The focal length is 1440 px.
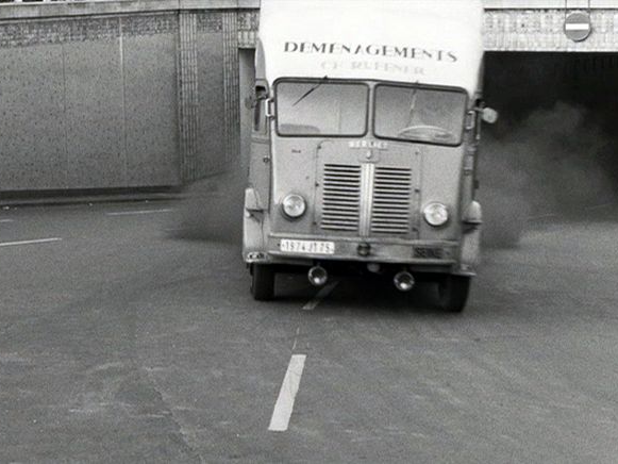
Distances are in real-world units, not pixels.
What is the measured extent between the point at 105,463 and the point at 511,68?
28867mm

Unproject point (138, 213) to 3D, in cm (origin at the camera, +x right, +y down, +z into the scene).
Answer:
(-309, -34, 2603)

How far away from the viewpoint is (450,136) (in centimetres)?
1394

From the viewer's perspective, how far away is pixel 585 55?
34.0 m

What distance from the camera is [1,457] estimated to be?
309 inches

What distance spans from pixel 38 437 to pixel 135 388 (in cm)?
151

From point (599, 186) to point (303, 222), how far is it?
21192 mm

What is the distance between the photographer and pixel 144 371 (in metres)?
10.4

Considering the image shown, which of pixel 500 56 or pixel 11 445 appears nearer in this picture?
pixel 11 445

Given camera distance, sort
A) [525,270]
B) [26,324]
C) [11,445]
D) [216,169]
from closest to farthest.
[11,445] < [26,324] < [525,270] < [216,169]

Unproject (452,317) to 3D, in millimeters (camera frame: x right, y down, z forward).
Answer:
(1384, 825, 13846)

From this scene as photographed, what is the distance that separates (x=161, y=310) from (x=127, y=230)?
344 inches

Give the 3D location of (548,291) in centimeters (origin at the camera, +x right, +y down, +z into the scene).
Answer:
(272, 67, 1632)

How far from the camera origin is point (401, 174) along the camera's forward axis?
13.7 metres

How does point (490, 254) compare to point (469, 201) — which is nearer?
point (469, 201)

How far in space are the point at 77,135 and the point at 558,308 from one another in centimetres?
1706

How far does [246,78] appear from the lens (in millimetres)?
33084

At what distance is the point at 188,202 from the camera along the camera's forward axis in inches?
898

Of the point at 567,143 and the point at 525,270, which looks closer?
the point at 525,270

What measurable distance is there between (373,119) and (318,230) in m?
1.21

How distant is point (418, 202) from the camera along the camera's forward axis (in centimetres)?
1369

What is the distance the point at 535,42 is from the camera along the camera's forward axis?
2974cm

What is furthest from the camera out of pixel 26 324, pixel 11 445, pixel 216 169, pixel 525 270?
pixel 216 169
